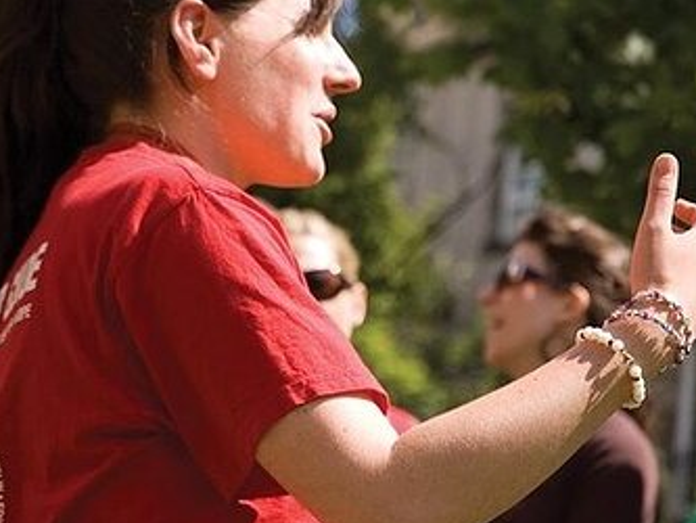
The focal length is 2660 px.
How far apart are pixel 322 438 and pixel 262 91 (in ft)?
1.64

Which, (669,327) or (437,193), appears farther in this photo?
(437,193)

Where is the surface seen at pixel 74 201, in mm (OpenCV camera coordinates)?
(-294, -64, 2851)

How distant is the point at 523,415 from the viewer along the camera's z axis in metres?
2.64

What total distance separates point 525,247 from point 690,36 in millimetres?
739

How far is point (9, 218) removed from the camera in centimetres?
322

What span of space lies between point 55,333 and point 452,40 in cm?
531

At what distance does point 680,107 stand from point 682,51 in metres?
0.15

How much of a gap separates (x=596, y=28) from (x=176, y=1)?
4.28m

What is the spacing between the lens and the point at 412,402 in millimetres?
25224

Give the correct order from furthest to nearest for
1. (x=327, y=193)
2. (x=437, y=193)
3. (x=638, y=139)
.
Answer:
(x=437, y=193), (x=327, y=193), (x=638, y=139)

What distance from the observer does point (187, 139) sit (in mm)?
2977

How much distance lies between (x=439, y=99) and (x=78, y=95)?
30.5 metres

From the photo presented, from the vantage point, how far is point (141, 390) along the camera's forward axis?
2766 millimetres

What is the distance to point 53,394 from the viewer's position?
2.80m

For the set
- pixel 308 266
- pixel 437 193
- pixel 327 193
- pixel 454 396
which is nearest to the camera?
pixel 308 266

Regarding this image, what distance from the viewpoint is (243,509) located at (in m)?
2.76

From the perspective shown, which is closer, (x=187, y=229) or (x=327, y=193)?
(x=187, y=229)

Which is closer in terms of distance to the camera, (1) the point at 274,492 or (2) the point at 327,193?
(1) the point at 274,492

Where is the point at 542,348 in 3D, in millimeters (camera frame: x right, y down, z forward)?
(467, 208, 6383)

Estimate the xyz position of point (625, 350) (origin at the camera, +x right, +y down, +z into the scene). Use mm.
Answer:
(283, 90, 2704)

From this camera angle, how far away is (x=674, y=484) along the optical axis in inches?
969

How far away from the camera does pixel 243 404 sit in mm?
2663
